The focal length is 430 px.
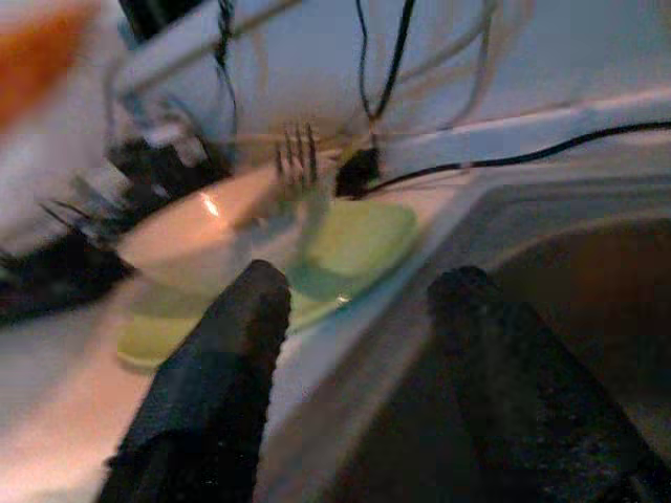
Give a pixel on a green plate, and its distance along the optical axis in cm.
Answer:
(355, 240), 31.5 cm

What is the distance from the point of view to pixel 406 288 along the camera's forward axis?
0.841 ft

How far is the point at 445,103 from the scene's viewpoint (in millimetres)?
388

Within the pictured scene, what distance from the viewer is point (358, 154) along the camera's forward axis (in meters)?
0.445

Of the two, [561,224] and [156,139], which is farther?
[156,139]

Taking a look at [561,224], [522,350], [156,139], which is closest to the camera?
[522,350]

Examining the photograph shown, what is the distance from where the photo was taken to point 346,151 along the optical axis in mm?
452

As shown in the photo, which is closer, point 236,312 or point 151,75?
point 236,312

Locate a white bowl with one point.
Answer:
[210,236]

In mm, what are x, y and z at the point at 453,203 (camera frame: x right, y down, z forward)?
(97, -37, 341)

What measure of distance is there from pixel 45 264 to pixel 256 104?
298 millimetres

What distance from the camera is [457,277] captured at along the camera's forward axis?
0.323 feet

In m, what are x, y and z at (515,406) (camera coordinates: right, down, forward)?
(0.028, 0.024, 0.065)

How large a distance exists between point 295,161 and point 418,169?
0.776ft

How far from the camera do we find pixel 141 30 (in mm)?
637

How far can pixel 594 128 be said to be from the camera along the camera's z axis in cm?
32.2

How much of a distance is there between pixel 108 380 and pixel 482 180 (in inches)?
12.78

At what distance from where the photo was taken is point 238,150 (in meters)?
0.589

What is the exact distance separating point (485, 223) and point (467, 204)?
0.040 metres
